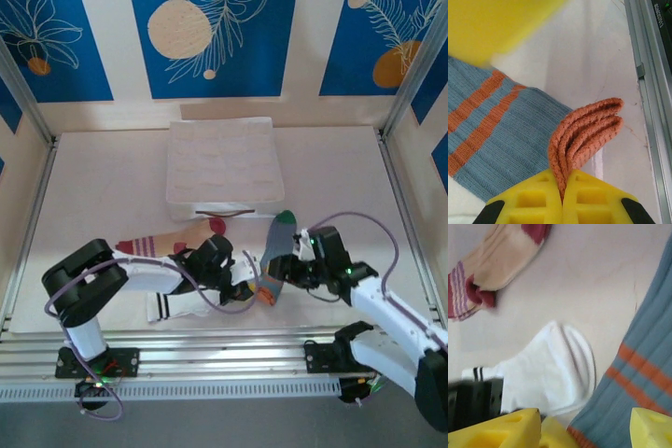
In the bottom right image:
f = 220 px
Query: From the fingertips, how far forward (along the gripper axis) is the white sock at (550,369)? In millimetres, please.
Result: ~126mm
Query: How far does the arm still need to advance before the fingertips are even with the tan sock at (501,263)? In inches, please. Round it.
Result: ~8in
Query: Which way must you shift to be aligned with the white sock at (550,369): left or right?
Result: left
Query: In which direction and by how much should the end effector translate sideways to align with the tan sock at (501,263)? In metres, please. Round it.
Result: left 0.11m
